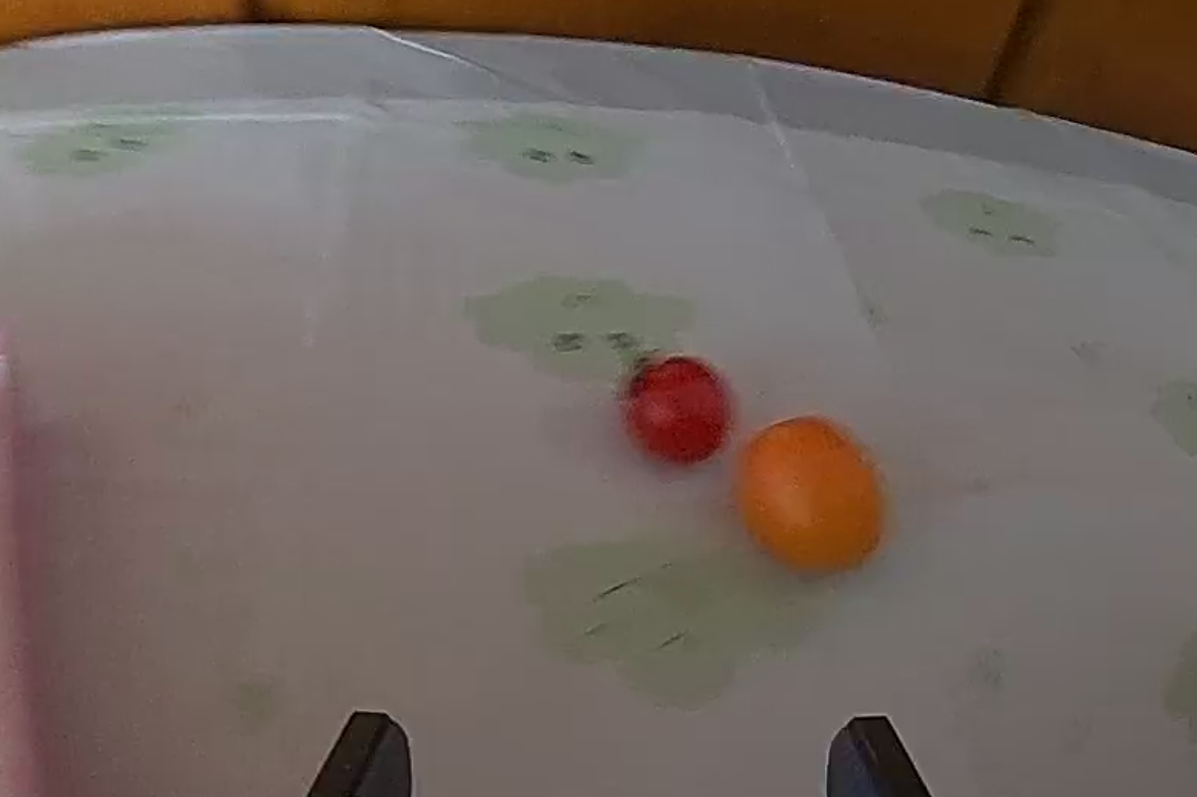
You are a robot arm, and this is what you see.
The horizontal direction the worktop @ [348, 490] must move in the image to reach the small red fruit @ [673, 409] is right.
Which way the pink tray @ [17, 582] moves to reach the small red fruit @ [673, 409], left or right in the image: right.
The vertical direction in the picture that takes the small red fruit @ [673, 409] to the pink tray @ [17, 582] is down.
